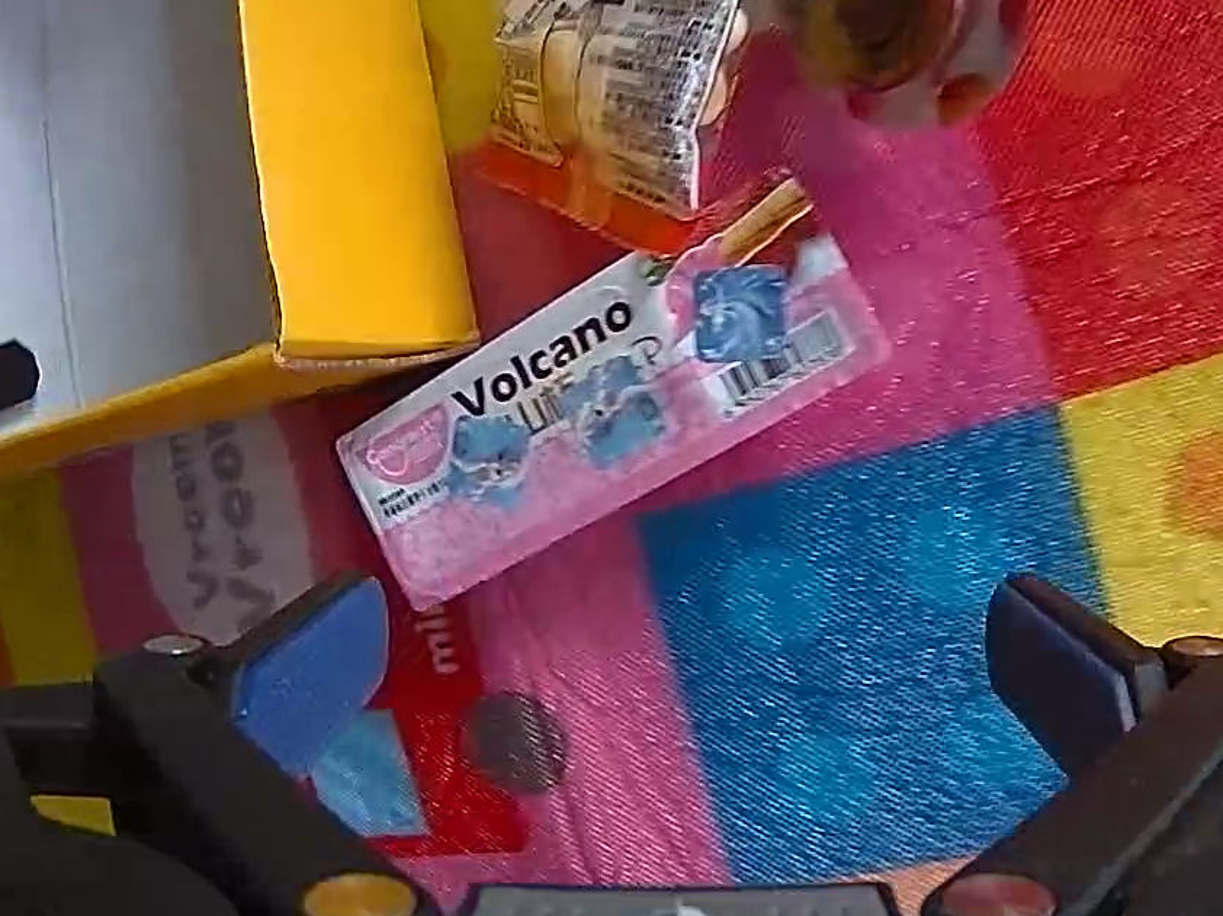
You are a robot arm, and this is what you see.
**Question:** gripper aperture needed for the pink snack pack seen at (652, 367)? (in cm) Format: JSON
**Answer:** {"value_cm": 4.4}

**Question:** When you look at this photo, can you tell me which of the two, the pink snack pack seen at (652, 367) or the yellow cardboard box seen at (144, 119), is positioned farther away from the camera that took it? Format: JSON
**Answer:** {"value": "yellow cardboard box"}

